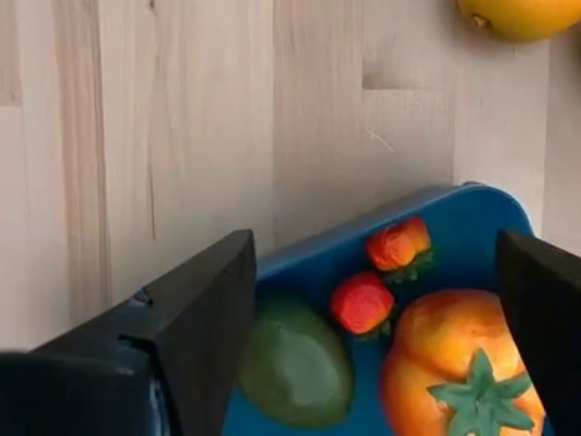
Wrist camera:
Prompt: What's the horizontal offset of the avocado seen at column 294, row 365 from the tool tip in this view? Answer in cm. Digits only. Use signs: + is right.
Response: -2.6

